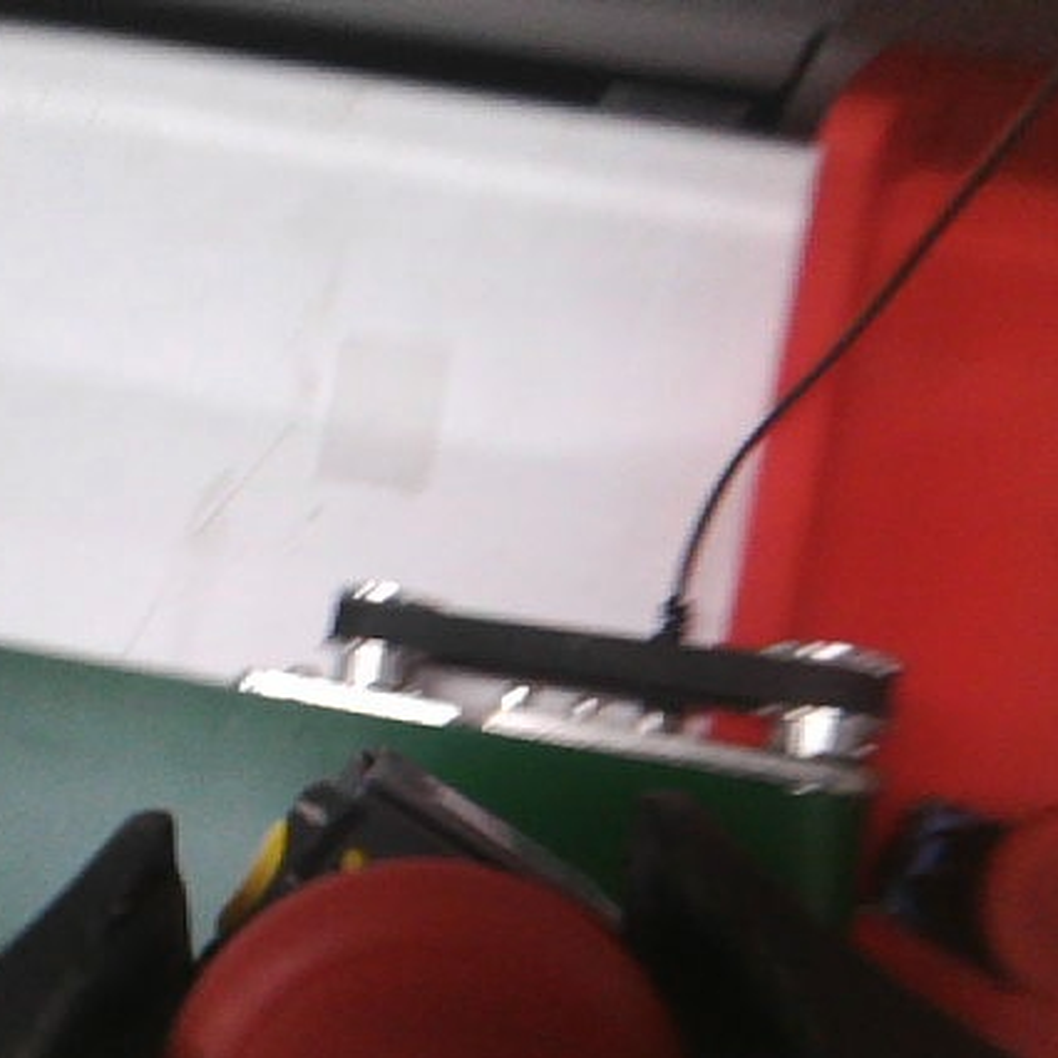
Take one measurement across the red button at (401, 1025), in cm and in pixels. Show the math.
Physical size ≈ 3.6 cm
Edges: (177, 1025), (669, 1025)
Size in pixels = 669 - 177 = 492 px
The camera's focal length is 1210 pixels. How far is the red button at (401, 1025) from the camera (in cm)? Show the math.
Depth = focal length · physical size / size in pixels = 1210 · 3.6 / 492 = 8.9 cm
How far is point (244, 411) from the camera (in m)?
0.33
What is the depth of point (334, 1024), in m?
0.09
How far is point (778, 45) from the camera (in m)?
0.30
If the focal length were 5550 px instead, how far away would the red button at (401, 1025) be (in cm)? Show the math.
Depth = focal length · physical size / size in pixels = 5550 · 3.6 / 492 = 40.6 cm
